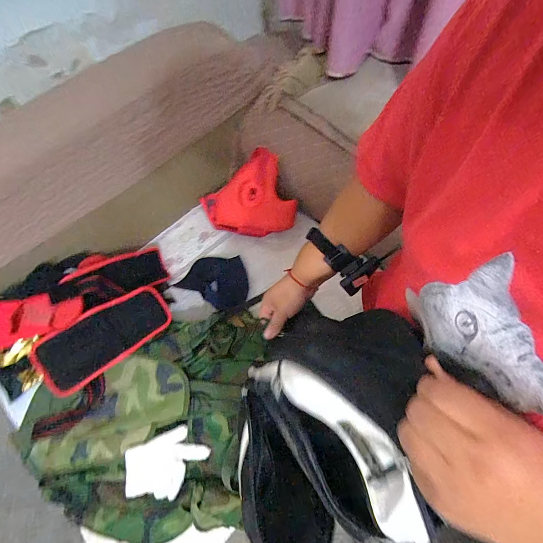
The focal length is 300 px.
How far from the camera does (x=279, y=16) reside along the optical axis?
1.067m

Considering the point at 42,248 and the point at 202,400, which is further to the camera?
the point at 42,248

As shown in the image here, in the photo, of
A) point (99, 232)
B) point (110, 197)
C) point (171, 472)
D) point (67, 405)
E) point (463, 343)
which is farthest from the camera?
point (99, 232)

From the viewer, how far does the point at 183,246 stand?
104.4 centimetres

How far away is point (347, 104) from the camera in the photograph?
3.068 ft

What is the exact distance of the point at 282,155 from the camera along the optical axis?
0.961 metres

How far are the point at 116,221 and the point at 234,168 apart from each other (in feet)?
1.516

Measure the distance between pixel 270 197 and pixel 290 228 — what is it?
0.401 feet

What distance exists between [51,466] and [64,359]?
24.2 cm

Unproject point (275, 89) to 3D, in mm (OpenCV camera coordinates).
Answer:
(13, -610, 1010)

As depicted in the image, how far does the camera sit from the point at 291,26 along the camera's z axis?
1170 millimetres

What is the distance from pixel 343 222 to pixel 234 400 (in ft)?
1.756

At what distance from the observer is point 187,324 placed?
807 mm

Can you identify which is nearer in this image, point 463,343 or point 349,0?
point 463,343

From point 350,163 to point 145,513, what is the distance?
1034mm

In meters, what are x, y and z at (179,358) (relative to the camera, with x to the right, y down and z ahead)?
(-0.236, 0.224, 0.778)

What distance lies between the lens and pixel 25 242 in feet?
2.961

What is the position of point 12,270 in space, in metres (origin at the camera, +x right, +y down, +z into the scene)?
(-0.806, -0.002, 0.939)

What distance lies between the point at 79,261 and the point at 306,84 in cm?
93.8

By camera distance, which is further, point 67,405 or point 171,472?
point 67,405

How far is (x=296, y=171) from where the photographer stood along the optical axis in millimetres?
948

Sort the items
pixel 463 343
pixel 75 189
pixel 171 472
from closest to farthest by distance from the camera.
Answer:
pixel 463 343
pixel 171 472
pixel 75 189

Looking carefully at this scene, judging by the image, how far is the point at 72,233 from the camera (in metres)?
0.962
